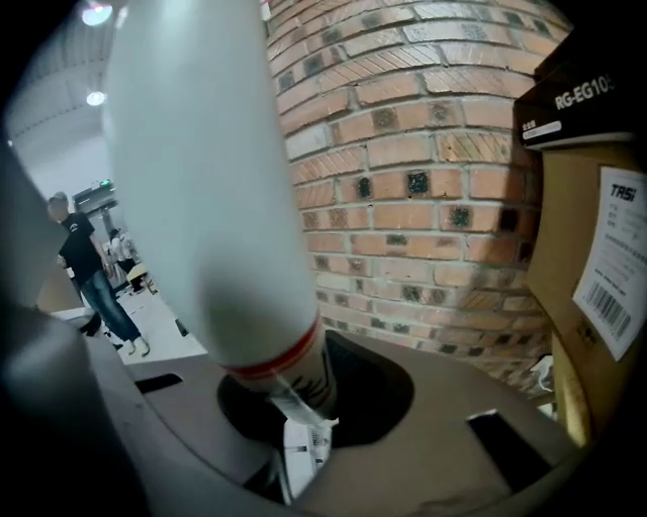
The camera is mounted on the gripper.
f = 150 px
Estimate how far from the lens point (398, 294) is. I need it in centimeters. Roughly is fine. Digits only.
33

Calculate the distance from point (398, 294) to point (450, 310). I need it in centimeters. Roughly is fine. Digits only.
13

Say the depth of point (450, 310). I need it in centimeters. Roughly is fine. Digits only.
27

Give the 3D distance separating point (359, 130) and point (312, 192). I need it in centimeters. Roughly is fine. Digits only.
16

